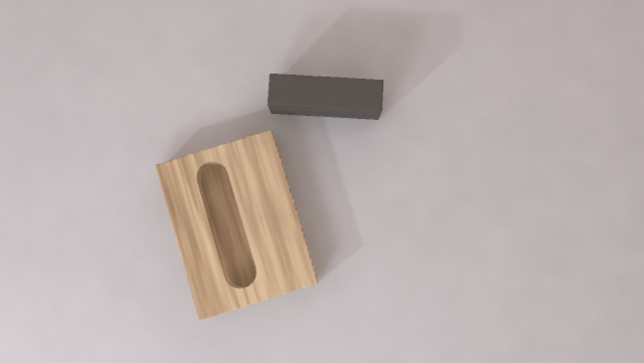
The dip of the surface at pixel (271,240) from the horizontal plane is 0 deg.
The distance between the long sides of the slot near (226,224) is 0.9 inches.
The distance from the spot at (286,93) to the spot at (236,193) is 2.9 inches.
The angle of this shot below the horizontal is 84 deg.
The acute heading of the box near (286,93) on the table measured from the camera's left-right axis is 4 deg.
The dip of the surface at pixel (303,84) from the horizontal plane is 0 deg.
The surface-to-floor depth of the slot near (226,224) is 0.6 inches.
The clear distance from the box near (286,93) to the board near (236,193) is 0.6 inches.
